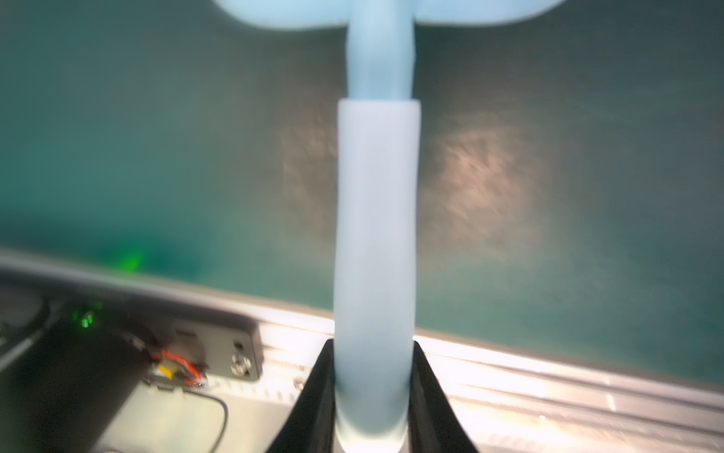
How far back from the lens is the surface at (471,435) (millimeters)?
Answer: around 217 mm
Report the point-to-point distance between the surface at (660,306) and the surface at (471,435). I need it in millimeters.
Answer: around 171 mm
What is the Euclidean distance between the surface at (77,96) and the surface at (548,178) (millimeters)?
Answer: around 182 mm
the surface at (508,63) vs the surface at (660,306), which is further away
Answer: the surface at (660,306)
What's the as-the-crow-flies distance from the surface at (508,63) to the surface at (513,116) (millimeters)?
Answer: around 16 mm
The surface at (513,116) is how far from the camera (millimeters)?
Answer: around 86 mm
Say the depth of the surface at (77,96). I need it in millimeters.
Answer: around 97 mm
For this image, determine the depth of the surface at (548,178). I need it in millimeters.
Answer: around 96 mm
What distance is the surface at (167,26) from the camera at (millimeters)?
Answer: around 81 mm
